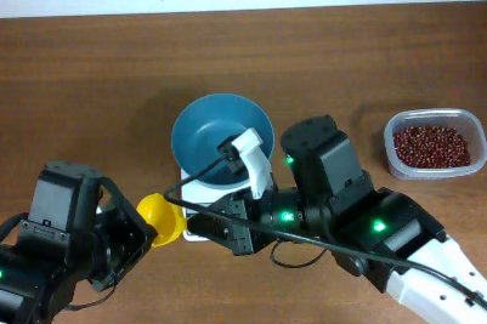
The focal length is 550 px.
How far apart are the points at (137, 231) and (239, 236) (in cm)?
11.6
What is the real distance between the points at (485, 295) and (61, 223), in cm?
37.2
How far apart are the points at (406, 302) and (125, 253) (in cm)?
30.2
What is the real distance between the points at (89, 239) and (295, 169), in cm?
22.5
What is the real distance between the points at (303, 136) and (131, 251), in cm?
23.3
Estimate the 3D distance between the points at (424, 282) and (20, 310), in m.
0.34
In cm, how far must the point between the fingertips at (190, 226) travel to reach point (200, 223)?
1.4
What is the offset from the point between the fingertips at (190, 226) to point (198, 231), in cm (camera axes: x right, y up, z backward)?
1.1, -0.5, 1.3
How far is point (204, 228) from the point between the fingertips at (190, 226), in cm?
1.9
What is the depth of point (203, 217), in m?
0.65
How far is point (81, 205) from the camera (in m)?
0.53
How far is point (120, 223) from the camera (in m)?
0.63
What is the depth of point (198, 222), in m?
0.65
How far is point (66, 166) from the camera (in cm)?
54.2
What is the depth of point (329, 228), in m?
0.54
